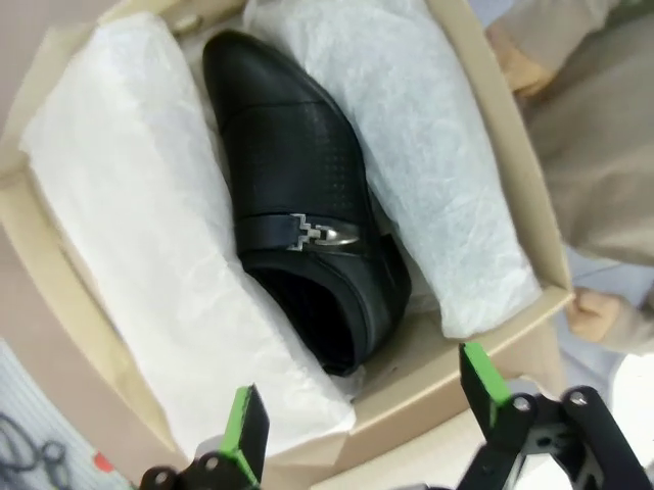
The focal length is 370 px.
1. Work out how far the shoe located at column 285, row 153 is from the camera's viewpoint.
21.2 centimeters
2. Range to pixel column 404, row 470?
40.1 centimeters
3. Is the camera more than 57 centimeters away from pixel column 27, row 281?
no
